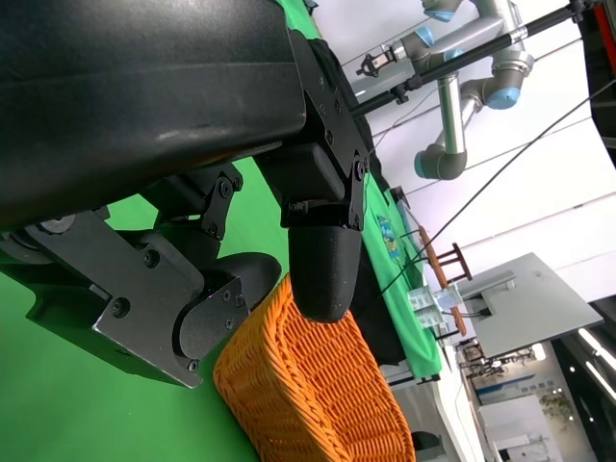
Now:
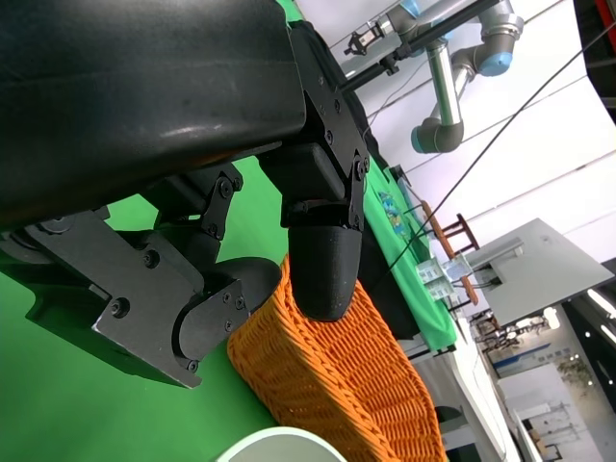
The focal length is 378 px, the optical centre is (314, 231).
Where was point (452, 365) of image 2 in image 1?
[435, 394]
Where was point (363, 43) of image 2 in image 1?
[375, 66]
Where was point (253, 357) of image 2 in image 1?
[238, 385]
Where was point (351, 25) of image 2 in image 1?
[365, 46]
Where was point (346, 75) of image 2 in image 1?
[356, 94]
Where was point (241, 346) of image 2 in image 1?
[227, 372]
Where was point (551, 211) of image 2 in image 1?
[546, 246]
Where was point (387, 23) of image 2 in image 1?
[401, 48]
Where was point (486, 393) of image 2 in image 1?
[466, 423]
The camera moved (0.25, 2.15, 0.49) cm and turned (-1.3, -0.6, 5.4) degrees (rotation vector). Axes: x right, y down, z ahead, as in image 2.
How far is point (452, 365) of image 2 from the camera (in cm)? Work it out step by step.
Match in image 1: (435, 394)
Lens distortion: small
Without the rotation = (435, 394) rotated by (1.3, 0.6, -5.4) degrees = (453, 372)
Shift in y = 372 - 365 = 7 px, too small to triangulate
Depth by eye: about 97.3 cm
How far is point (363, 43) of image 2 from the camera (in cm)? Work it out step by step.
Match in image 1: (375, 66)
Lens distortion: small
Without the rotation = (375, 66) rotated by (1.3, 0.6, -5.4) degrees = (363, 50)
Shift in y = 50 - 43 = 7 px, too small to triangulate
Depth by eye: about 125.6 cm
